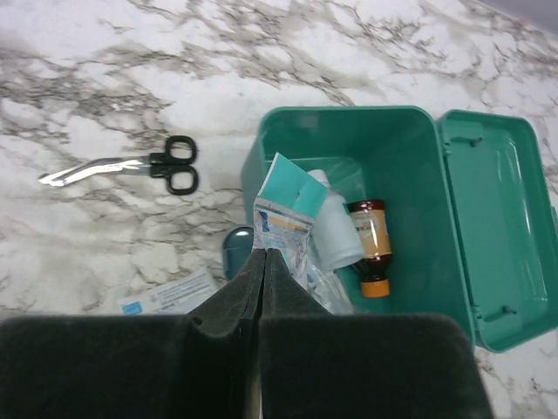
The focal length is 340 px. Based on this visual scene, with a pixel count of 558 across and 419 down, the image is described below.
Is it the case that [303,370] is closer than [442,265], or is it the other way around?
[303,370]

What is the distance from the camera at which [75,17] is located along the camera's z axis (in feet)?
1.141

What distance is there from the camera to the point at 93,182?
0.331 meters

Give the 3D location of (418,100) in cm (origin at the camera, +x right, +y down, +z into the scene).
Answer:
(17.9, -14.4, 44.4)

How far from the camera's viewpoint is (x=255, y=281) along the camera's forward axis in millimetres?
104

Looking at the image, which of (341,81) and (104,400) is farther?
(341,81)

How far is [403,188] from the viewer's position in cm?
33.8

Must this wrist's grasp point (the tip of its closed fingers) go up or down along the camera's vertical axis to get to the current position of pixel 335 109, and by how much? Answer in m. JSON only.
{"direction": "up", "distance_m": 0.099}

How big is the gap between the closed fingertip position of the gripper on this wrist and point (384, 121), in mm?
209

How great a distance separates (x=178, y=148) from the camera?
1.168 feet

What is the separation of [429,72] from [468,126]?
0.512 feet

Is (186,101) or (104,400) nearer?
(104,400)

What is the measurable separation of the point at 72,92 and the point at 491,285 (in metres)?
0.472

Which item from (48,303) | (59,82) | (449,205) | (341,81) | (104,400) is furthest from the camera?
(341,81)

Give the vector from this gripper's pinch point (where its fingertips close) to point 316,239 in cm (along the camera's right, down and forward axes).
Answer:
(4.0, 0.8, 18.2)

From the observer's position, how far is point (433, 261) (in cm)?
30.8

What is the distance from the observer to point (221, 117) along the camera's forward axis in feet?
1.223

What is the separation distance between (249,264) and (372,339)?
0.299ft

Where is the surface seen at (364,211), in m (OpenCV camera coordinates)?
(0.086, 0.000, 0.351)

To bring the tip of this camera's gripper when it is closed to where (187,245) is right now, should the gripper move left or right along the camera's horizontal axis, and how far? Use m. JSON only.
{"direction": "left", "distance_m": 0.089}

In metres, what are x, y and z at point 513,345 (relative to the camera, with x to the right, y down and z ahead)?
(0.208, 0.120, 0.302)

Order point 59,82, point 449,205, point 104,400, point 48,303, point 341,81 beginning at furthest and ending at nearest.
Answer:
point 341,81
point 59,82
point 48,303
point 449,205
point 104,400

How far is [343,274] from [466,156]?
0.177 meters

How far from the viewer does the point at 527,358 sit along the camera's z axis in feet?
1.420

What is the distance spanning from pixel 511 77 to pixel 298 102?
1.109ft

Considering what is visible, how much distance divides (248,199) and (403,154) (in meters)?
0.155

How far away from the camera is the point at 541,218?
37.1 cm
